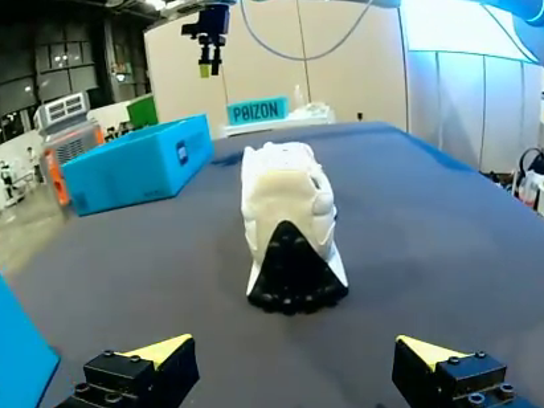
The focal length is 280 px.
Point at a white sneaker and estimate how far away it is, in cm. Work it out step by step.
Position in the image: (297, 274)
Opposite edges: (245, 230), (333, 224)
Apparent size = √((333 - 245)² + (230 - 224)²) = 88 px
True size ≈ 7.3 cm
Distance from the camera = focal length × true size / apparent size = 280 × 7.3 / 88 = 23.2 cm
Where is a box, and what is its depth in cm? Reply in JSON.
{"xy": [147, 164], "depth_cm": 50.2}
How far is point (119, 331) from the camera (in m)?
0.230
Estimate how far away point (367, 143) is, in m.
0.742
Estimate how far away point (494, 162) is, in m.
2.162
